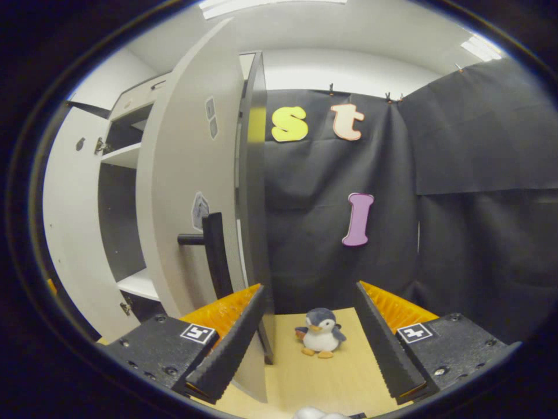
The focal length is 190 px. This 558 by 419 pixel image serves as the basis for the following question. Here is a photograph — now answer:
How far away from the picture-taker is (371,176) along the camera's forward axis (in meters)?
0.851

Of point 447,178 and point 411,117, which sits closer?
point 447,178

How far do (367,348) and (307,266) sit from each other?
1.768 ft

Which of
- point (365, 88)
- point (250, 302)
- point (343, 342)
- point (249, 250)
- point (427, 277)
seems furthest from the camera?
point (365, 88)

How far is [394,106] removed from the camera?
0.817 m

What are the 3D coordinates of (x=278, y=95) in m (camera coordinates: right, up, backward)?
(-0.028, 0.735, -0.878)

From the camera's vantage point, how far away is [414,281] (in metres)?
0.775

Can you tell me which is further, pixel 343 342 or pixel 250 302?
pixel 343 342

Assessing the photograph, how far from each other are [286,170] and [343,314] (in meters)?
0.866

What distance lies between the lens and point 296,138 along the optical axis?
88.8 cm

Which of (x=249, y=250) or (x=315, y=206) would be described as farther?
(x=315, y=206)

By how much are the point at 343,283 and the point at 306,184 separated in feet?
1.986

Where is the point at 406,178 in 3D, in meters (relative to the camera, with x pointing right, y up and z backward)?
(0.659, 0.193, -0.796)

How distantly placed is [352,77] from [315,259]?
1.334m

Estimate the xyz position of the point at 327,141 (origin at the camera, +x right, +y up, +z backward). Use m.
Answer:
(0.243, 0.407, -0.888)

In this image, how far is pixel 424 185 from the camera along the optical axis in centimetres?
72.5

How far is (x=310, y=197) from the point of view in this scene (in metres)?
0.880

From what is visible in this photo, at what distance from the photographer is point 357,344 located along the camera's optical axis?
0.495 m

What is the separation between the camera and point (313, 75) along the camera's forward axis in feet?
2.885

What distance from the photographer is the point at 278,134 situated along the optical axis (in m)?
0.888

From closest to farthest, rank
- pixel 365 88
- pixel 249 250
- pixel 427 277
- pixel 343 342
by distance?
pixel 249 250 → pixel 343 342 → pixel 427 277 → pixel 365 88

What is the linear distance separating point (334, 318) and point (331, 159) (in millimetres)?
791

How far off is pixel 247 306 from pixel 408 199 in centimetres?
98.2
